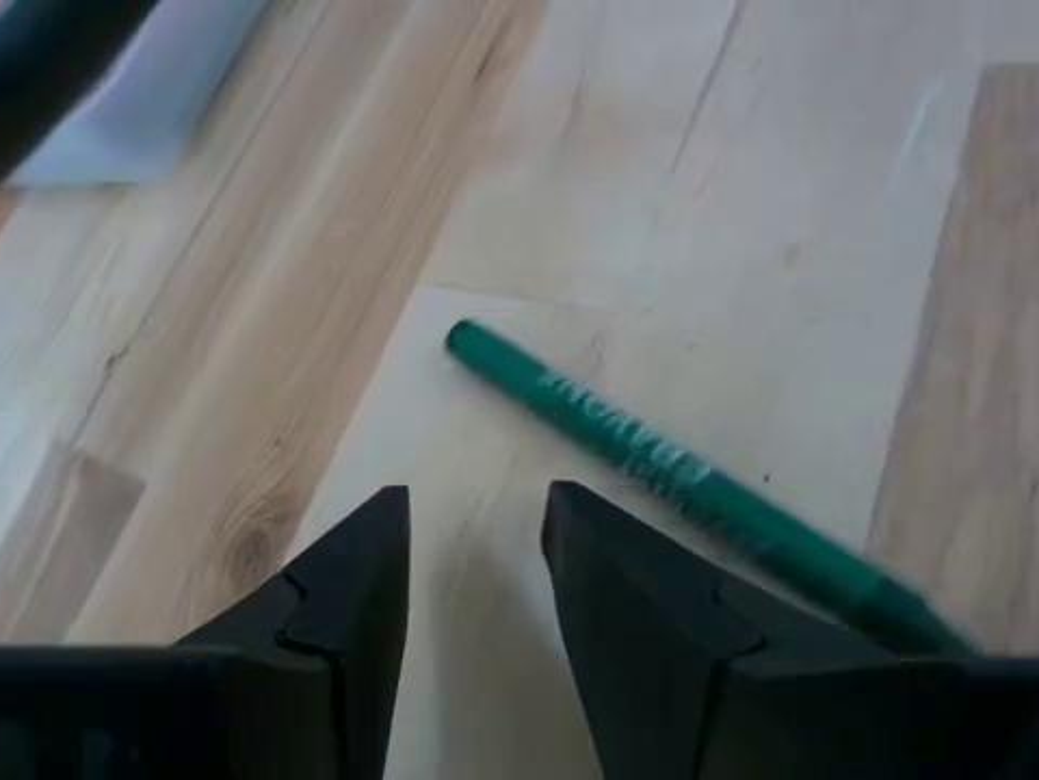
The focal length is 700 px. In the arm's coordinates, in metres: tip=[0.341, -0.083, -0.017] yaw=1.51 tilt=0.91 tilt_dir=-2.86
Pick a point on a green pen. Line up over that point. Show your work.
Green pen: at (676, 482)
Going straight down, the gripper lands at: (494, 526)
Gap right in the picture ≈ 0.029 m
Gap up in the picture ≈ 0.002 m
Picture right, in the arm's axes = (cos(yaw), sin(yaw)) = (cos(1.51), sin(1.51)) = (0.061, 0.998)
Picture up, in the arm's axes = (-sin(yaw), cos(yaw)) = (-0.998, 0.061)
Move = gap right × picture right + gap up × picture up = 0.029 × (0.061, 0.998) + 0.002 × (-0.998, 0.061) = (0.000, 0.029) m
New position = tip + move = (0.341, -0.083) + (0.000, 0.029) = (0.341, -0.054) m
Length of the move = √(0.000² + 0.029²) = 0.029 m
Lined up already (within 0.02 m)? 0.029 ≥ 0.02, so no
